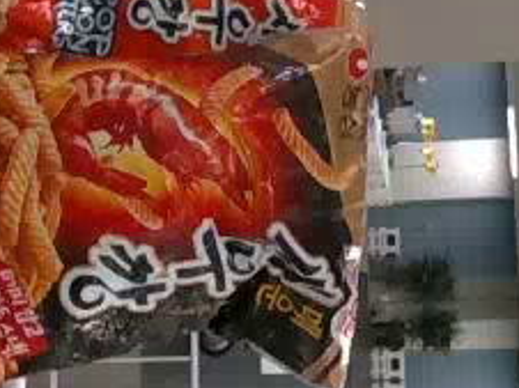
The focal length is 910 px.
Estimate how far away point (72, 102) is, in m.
0.379
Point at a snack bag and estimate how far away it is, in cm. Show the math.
Position in the image: (127, 198)
Edges: (137, 58), (143, 342)
Size in the image = sqrt((143 - 137)^2 + (342 - 58)^2) = 284 px
Real size ≈ 13.1 cm
Distance from the camera = focal length * real size / size in the image = 910 * 13.1 / 284 = 42.0 cm
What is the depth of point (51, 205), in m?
0.383
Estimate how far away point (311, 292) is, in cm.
41.1
